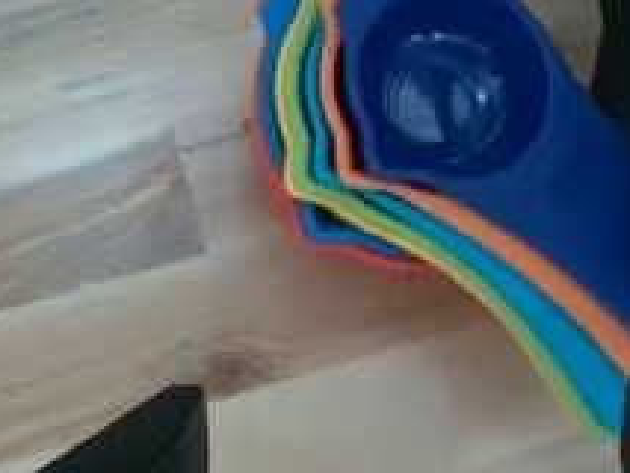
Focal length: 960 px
Depth comparison of the spot at column 578, row 158 and the spot at column 391, row 279: the farther is the spot at column 391, row 279.
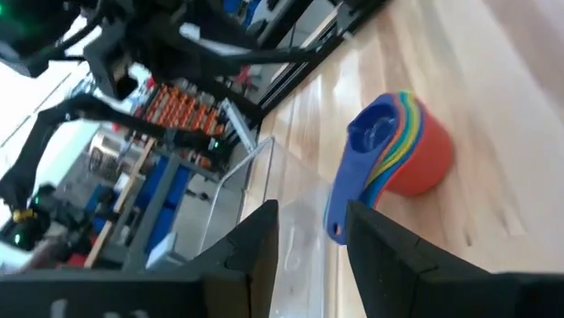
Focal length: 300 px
Depth comparison of the spot at column 368, row 63 and the spot at column 129, row 234: the farther is the spot at column 129, row 234.
